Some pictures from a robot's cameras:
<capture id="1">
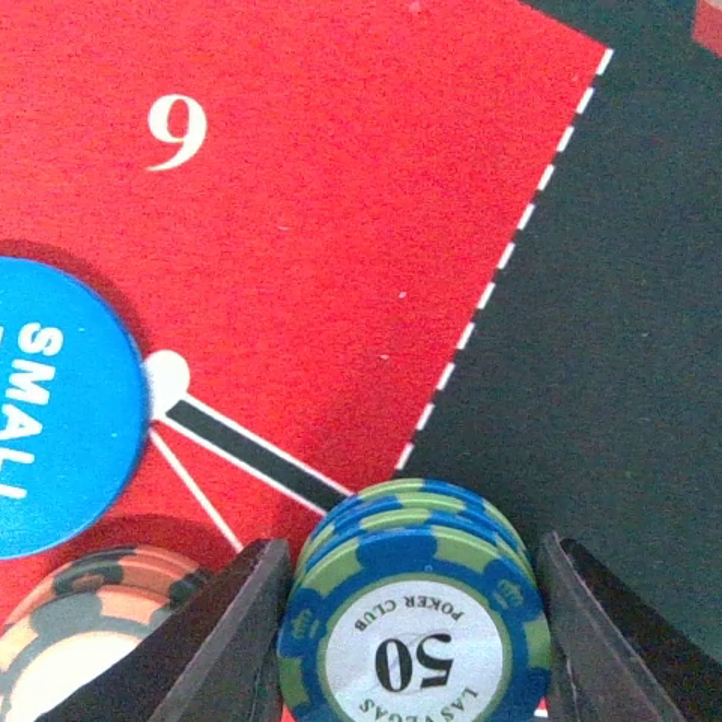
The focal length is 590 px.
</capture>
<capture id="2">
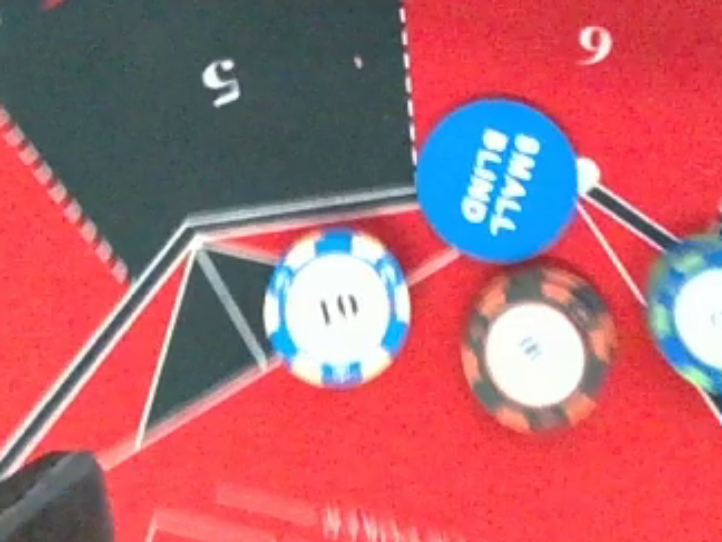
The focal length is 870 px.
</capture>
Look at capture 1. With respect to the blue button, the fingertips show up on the right side of the frame.
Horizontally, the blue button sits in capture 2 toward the right.
